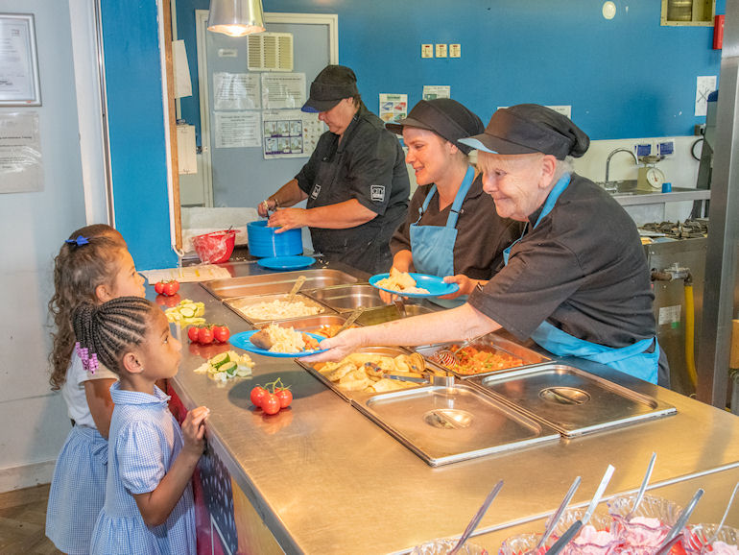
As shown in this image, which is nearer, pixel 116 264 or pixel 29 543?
pixel 116 264

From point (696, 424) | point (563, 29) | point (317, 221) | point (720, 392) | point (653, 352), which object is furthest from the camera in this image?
point (563, 29)

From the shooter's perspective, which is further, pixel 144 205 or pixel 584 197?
pixel 144 205

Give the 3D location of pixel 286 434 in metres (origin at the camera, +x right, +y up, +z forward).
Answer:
(-0.21, -0.39, 1.74)

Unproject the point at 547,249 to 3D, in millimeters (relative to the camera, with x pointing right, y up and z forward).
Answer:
(509, 81, 1990)

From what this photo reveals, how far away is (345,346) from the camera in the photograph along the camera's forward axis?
6.71 feet

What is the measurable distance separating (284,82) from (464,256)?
12.2 feet

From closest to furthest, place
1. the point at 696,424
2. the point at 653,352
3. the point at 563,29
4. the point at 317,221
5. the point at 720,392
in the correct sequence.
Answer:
the point at 696,424, the point at 653,352, the point at 720,392, the point at 317,221, the point at 563,29

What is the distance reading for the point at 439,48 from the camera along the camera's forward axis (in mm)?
6355

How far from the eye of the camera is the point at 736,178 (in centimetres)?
304

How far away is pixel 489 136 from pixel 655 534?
51.1 inches

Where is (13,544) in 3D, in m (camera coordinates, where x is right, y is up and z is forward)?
(-1.72, -1.29, 3.38)

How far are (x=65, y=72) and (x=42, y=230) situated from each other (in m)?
0.85

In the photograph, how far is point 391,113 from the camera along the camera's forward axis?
6293 mm

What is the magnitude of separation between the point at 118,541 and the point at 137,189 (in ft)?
6.60

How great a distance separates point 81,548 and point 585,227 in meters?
1.95

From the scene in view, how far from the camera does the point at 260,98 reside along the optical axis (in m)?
5.98

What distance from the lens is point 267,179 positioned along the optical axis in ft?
20.1

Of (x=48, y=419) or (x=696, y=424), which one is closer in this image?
(x=696, y=424)

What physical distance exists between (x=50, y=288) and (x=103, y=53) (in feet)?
4.40

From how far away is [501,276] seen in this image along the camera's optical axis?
2027 mm

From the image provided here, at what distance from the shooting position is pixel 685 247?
14.4ft

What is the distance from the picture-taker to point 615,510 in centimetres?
116
